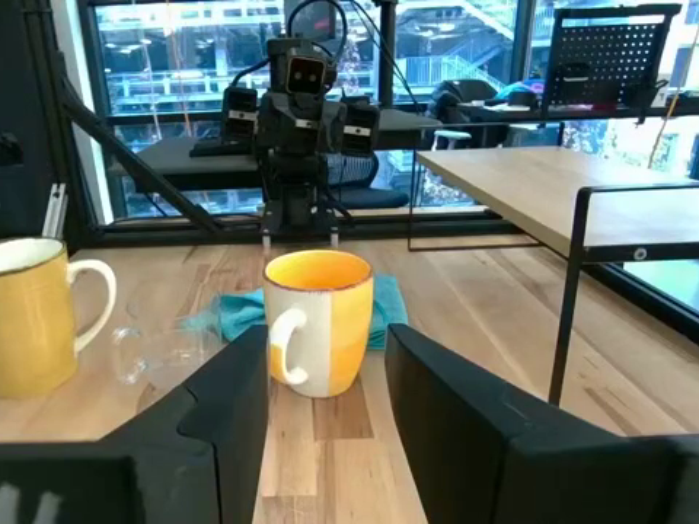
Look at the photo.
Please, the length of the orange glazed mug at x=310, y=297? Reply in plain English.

Estimated 4.8 inches.

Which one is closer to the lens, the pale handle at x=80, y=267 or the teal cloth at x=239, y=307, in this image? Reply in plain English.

The pale handle, by the look of it.

